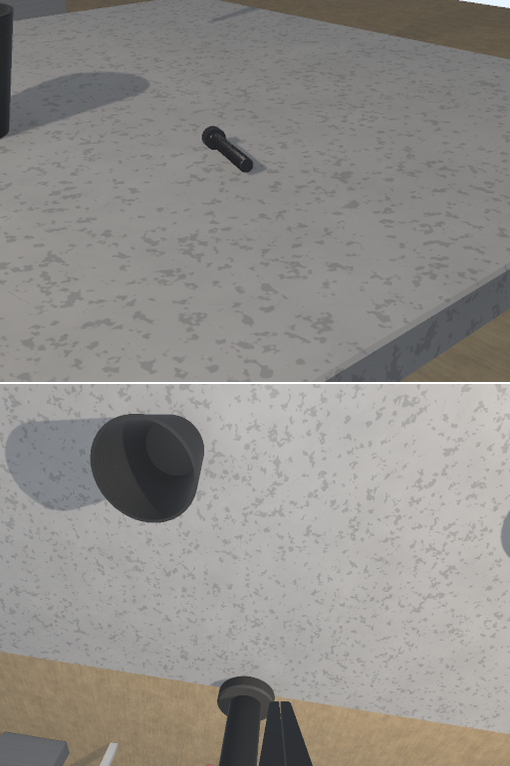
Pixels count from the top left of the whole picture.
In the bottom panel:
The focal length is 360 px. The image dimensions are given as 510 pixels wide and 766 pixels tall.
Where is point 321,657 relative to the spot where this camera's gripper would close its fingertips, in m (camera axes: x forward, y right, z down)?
(0.382, 0.086, 0.071)

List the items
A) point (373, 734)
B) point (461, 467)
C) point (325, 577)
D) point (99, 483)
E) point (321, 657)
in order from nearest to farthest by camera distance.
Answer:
point (99, 483)
point (461, 467)
point (325, 577)
point (321, 657)
point (373, 734)

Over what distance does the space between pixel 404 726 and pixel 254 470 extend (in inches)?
70.38

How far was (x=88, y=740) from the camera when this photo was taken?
207.6 cm

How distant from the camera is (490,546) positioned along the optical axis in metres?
0.40

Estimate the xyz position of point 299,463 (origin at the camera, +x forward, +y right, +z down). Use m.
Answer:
(0.370, 0.046, -0.115)

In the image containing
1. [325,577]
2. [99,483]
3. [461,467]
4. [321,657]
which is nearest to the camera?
[99,483]

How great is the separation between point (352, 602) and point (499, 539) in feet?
0.57

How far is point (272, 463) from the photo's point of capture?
1.220 ft

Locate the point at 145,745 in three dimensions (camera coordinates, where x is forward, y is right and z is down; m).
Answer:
(2.052, -0.627, 0.981)

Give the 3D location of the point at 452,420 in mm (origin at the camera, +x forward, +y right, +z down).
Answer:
(336, 186, -146)

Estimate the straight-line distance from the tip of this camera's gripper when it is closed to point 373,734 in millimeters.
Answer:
1940

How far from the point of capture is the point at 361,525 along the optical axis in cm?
40.0

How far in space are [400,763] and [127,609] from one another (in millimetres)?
1979

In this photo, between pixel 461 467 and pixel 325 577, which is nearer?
pixel 461 467

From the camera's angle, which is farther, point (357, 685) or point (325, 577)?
point (357, 685)

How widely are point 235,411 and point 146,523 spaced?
164mm

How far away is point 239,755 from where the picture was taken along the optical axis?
459mm

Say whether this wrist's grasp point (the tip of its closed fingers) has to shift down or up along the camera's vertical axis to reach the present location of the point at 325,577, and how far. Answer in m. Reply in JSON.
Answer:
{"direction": "up", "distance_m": 0.045}

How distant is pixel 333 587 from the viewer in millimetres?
448

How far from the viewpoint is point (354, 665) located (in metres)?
0.52

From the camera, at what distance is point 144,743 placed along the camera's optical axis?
6.699 feet

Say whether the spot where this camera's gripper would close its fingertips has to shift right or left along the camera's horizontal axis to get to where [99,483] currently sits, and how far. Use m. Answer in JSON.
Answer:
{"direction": "left", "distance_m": 0.142}

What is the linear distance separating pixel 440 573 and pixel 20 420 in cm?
49.4

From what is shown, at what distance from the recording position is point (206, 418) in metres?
0.35

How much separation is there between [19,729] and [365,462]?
2476mm
